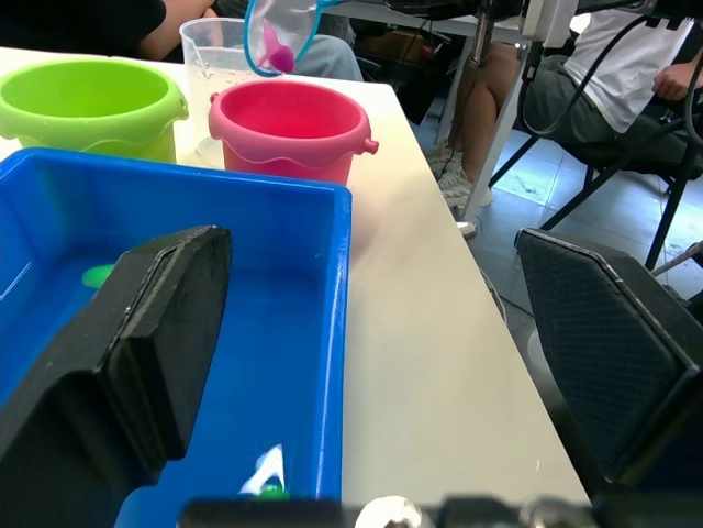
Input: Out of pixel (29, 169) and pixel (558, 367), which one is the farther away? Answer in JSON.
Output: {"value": "pixel (29, 169)"}
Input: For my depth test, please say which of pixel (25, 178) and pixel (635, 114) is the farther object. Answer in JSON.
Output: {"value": "pixel (635, 114)"}
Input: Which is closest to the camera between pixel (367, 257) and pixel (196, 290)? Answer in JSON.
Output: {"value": "pixel (196, 290)"}
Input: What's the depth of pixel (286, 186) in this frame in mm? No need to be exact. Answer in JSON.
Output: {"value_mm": 265}
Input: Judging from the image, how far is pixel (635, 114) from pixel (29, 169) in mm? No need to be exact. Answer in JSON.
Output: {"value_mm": 1463}
